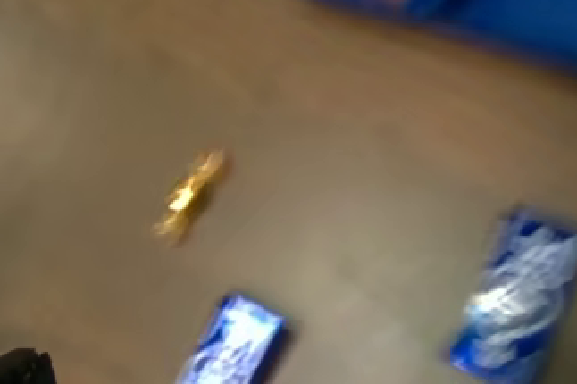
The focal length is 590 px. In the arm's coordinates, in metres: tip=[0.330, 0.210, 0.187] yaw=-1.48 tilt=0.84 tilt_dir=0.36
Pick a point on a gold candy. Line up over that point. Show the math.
Gold candy: pixel (190, 193)
Spot straight below the gripper: (450, 360)
Offset right in the image ≈ -0.145 m
Offset up in the image ≈ 0.087 m
Image right, in the arm's axes = (cos(yaw), sin(yaw)) = (cos(-1.48), sin(-1.48)) = (0.091, -0.996)
Image up, in the arm's axes = (-sin(yaw), cos(yaw)) = (0.996, 0.091)
Move = offset right · image right + offset up · image up = -0.145 · (0.091, -0.996) + 0.087 · (0.996, 0.091) = (0.073, 0.152) m
Goal = tip + move = (0.330, 0.210) + (0.073, 0.152) = (0.403, 0.362) m
Distance to move = √(0.073² + 0.152²) = 0.169 m
Already lined up (within 0.02 m)? 0.169 ≥ 0.02, so no
